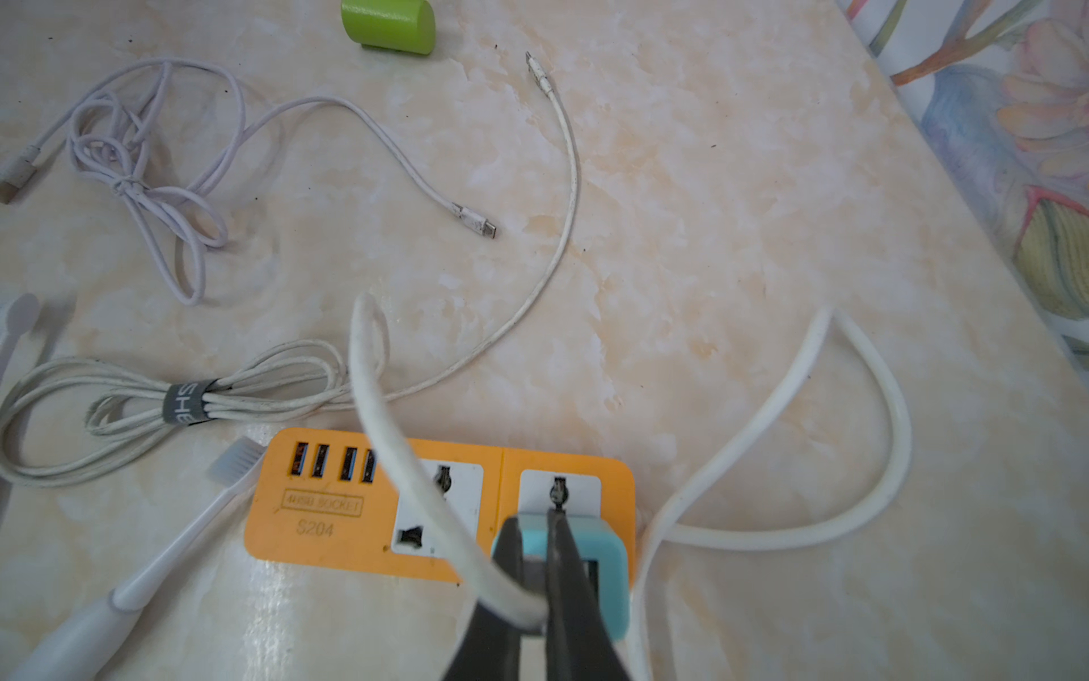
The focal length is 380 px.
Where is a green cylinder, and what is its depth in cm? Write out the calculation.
Position in the image: (395, 24)
Endpoints: (344, 27), (434, 27)
Size in the image = 434 - 344 = 90 px
Real size ≈ 6.2 cm
Depth = focal length × real size / size in the image = 380 × 6.2 / 90 = 26.2 cm
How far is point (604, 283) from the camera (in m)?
0.219
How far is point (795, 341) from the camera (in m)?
0.206
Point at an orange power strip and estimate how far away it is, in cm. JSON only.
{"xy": [330, 516], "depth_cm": 15.2}
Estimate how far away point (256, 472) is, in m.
0.186
